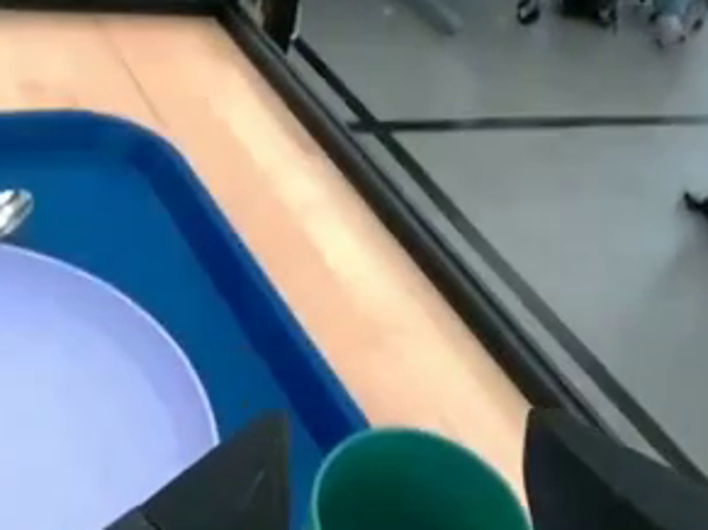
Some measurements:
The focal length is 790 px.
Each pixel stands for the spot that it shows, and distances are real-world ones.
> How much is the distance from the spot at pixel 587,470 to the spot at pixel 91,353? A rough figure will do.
They're about 32 centimeters apart.
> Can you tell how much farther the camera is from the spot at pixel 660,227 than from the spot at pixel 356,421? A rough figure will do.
Approximately 219 centimeters.
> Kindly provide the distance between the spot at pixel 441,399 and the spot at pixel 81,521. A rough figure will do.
Looks like 21 centimeters.
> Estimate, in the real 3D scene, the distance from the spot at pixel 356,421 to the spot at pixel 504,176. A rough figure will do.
They're about 222 centimeters apart.
